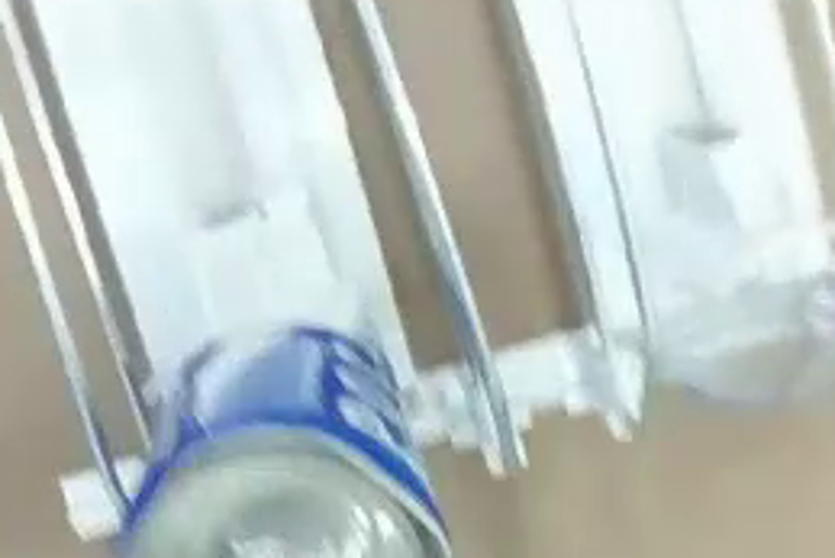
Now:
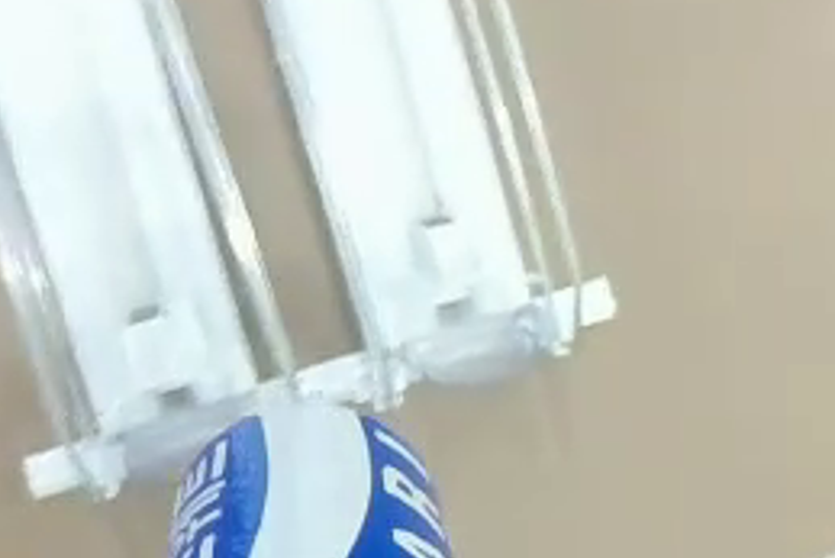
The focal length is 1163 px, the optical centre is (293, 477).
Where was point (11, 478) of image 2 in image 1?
[45, 504]
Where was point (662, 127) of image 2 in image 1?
out of view
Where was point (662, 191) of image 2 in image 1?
out of view
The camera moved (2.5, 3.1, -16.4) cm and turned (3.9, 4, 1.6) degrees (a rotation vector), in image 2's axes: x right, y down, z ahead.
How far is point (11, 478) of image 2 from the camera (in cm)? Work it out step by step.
Same point in image 1: (45, 504)
Lens distortion: small
Corrected for the turn = (45, 504) rotated by (-3.9, -4, -1.6) degrees = (-41, 593)
Shift in y = 593 − 478 = 115 px
Pixels from centre = 593 − 477 = 116 px
Depth = (focal length × move down − pixels from centre × move ahead) / shift = (1163 × 3.1 − 116 × (-16.4)) / 115 = (3605.3 − (-1902.4)) / 115 = 5507.7 / 115 = 47.9 cm
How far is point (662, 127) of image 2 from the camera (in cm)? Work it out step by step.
Same point in image 1: out of view, so can't triangulate
Estimated depth ≈ 45.3 cm
